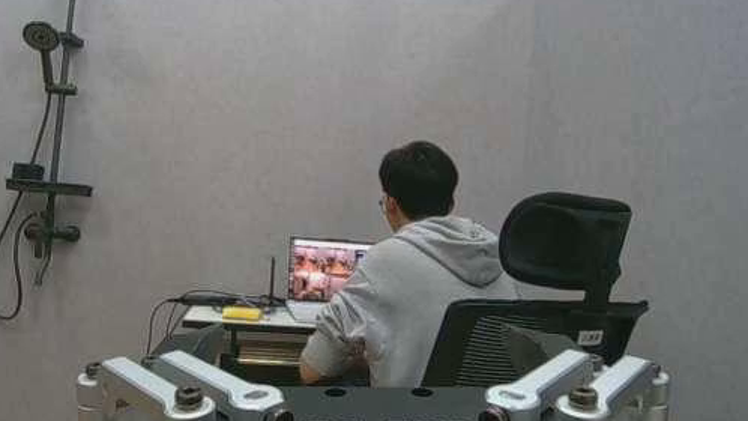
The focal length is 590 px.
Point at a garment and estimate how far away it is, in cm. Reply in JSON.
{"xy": [440, 260], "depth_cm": 125.8}
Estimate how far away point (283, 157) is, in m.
2.257
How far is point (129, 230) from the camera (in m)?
2.176
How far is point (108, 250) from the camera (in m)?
2.164
